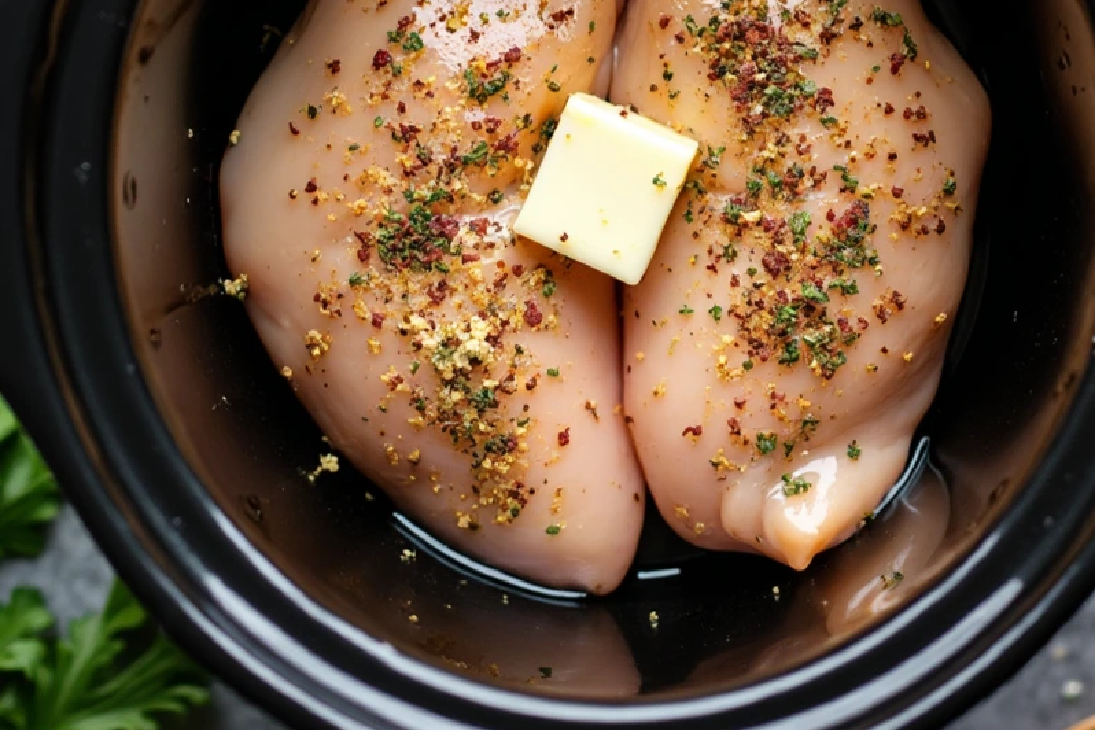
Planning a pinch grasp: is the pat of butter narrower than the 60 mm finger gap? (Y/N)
Y

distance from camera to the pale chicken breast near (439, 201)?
about 601 mm

